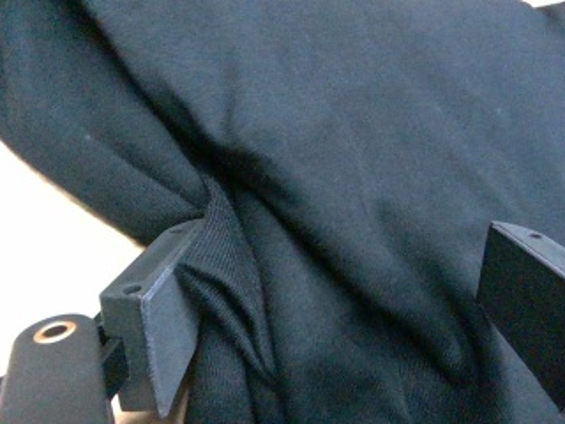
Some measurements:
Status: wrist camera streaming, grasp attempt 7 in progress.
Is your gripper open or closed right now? My gripper is open, with its two fingers wide apart.
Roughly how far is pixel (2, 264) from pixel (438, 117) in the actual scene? 0.167 m.
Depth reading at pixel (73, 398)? 0.051 m.
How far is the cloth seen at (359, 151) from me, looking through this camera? 0.134 m.
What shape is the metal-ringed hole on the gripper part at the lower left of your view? The hole is round.
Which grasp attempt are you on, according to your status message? Attempt 7
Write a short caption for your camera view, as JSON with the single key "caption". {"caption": "Dark blue fabric with folds, seen close up between gripper fingers"}
